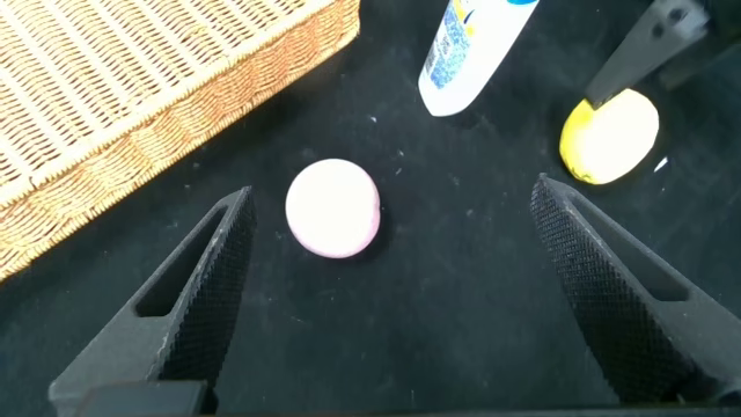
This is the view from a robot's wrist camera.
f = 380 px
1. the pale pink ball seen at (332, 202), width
6.3 cm
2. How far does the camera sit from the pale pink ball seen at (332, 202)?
25.3 cm
